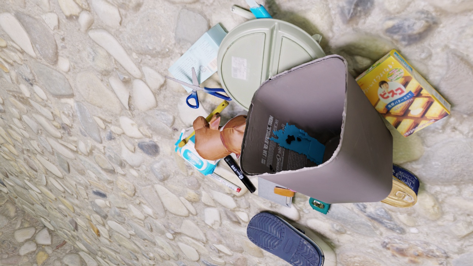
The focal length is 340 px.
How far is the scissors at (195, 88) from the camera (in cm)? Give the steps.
Edges: (166, 76), (231, 100)
Physical size across the line of sight ≈ 16.0 cm
Apparent size = sqrt((231 - 166)^2 + (100 - 76)^2) = 69 px
Depth = focal length * physical size / apparent size = 340 * 16.0 / 69 = 78.8 cm
